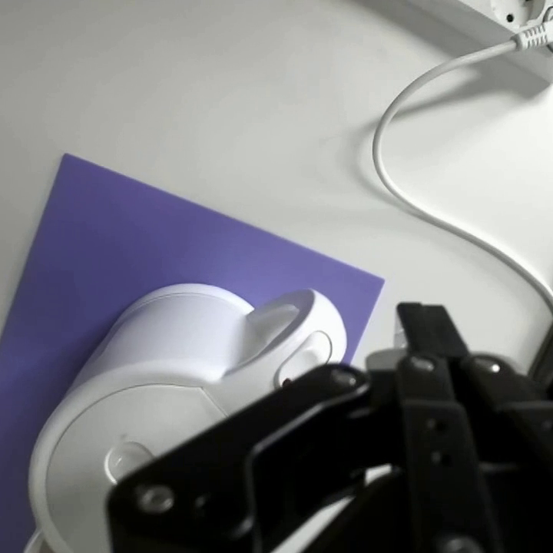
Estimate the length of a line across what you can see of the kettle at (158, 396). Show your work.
True span: about 19.4 cm
Edges: (30, 503), (280, 295)
Apparent span = sqrt((280 - 30)^2 + (503 - 295)^2) = 325 px
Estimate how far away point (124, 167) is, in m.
0.413
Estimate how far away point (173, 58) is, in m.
0.405
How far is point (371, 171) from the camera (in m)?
0.437
